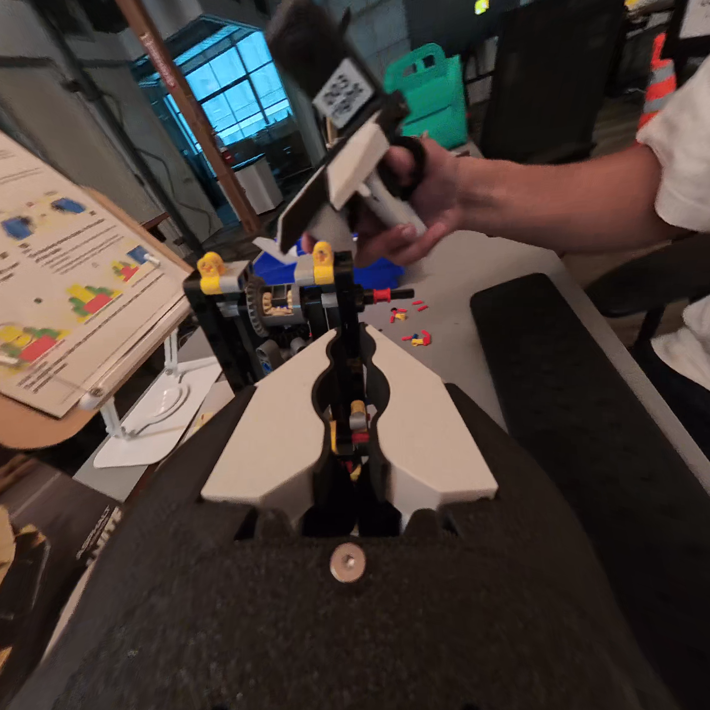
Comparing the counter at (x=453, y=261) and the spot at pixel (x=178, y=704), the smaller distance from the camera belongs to the spot at pixel (x=178, y=704).
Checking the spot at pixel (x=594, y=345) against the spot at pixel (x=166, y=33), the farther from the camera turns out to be the spot at pixel (x=166, y=33).
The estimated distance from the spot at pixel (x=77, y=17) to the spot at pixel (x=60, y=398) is 615.4 cm.
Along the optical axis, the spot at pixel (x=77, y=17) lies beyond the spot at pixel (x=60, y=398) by 332.0 cm.
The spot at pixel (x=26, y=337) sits 32.8 cm from the camera.
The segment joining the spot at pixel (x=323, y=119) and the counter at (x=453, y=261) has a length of 401.3 cm.
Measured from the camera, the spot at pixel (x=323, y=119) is 353.8 cm away.
